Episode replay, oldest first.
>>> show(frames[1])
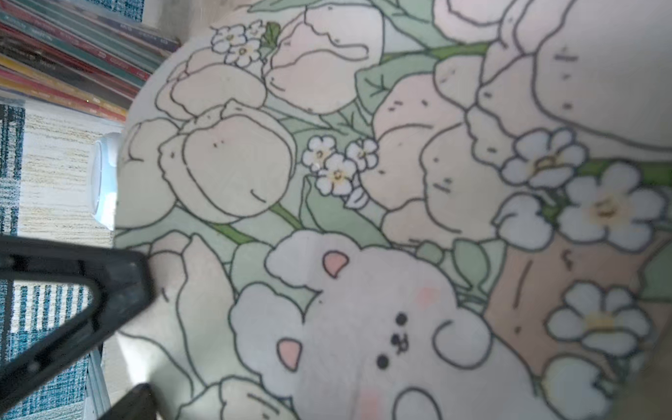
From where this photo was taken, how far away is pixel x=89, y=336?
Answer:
approximately 0.086 metres
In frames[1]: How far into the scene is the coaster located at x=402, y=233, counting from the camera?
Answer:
approximately 0.093 metres
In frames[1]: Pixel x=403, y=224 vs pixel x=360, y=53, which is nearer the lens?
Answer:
pixel x=403, y=224
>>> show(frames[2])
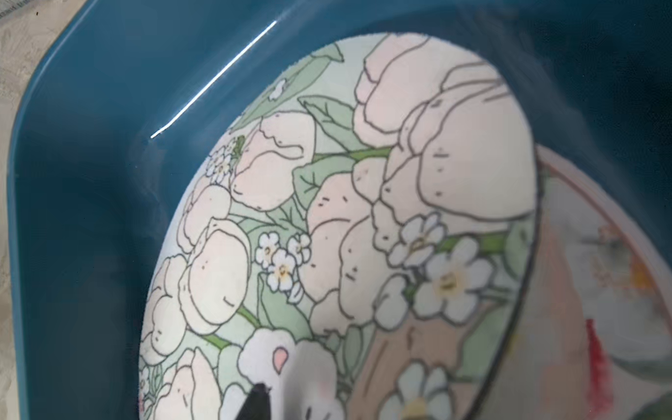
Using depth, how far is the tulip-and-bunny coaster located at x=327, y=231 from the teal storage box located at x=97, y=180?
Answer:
approximately 0.159 metres
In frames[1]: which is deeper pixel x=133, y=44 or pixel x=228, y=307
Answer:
pixel x=133, y=44
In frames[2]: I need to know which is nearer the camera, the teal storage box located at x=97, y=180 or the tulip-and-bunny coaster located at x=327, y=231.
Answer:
the tulip-and-bunny coaster
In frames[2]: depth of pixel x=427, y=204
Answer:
approximately 0.094 metres
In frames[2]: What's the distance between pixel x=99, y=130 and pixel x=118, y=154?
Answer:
approximately 0.017 metres
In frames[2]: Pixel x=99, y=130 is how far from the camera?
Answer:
approximately 0.190 metres
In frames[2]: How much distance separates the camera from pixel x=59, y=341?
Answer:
approximately 0.140 metres
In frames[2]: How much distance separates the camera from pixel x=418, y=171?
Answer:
approximately 0.102 metres
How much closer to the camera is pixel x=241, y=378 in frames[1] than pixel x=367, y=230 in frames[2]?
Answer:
0.022 metres
